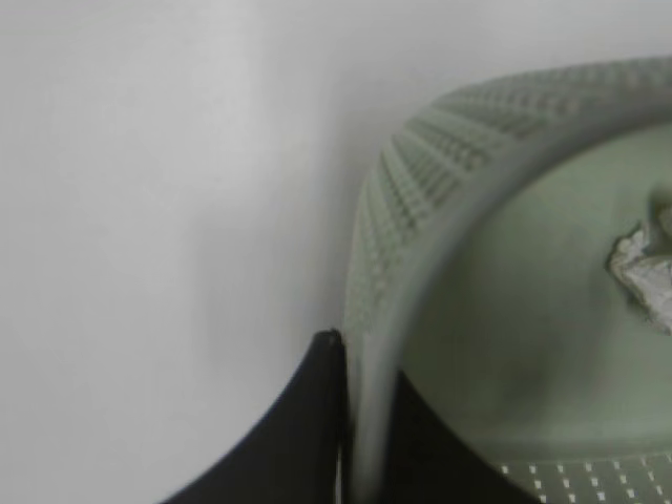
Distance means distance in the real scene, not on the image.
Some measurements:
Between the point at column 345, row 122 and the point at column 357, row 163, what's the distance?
0.6 inches
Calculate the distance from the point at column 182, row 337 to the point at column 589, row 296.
6.5 inches
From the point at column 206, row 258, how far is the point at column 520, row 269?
4.9 inches
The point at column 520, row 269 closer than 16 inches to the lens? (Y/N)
Y
